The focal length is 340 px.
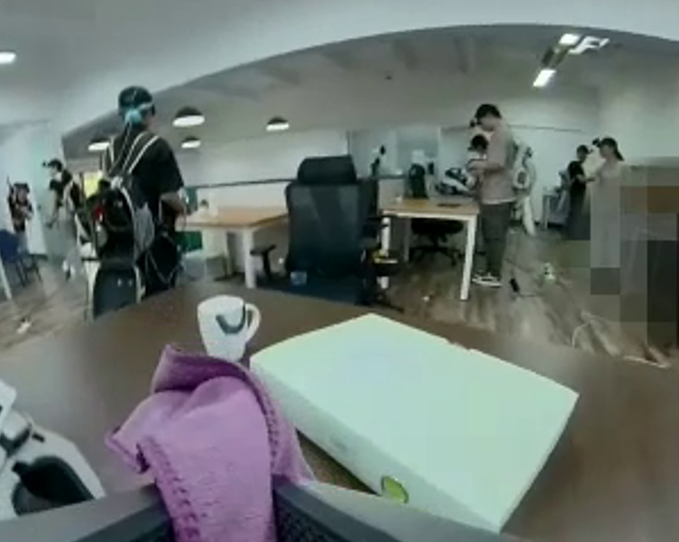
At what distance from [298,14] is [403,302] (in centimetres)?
262.5

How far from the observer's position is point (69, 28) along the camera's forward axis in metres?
3.260

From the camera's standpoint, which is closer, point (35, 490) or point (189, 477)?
point (189, 477)

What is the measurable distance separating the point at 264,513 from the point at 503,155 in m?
3.481

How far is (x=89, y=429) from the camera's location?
12.90 inches

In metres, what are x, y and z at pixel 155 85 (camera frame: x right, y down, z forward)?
(-1.992, -2.241, 3.392)

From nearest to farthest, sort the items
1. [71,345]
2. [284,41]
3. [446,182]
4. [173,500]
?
[173,500] < [71,345] < [284,41] < [446,182]

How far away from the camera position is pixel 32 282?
3.542 m

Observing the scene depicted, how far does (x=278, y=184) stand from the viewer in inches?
122.63

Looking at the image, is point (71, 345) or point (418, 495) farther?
point (71, 345)

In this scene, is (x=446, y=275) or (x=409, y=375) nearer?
(x=409, y=375)

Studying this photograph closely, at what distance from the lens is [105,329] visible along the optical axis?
62.0 centimetres

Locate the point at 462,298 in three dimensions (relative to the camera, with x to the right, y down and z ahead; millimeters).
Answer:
(1050, 217, 2978)

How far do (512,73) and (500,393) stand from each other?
17.980 feet

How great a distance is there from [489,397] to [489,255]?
130.94 inches

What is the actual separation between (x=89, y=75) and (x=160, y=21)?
1.535 m

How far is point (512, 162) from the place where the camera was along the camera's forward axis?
306.4 cm

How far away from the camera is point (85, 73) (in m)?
3.659

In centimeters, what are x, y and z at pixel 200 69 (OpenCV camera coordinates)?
(-131.7, -214.9, 315.0)

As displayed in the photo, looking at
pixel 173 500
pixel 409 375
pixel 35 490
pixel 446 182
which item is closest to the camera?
pixel 173 500

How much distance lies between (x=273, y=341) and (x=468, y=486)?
0.430 m

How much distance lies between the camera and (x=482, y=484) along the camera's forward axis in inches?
9.49

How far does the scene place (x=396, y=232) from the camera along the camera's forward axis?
3636 mm
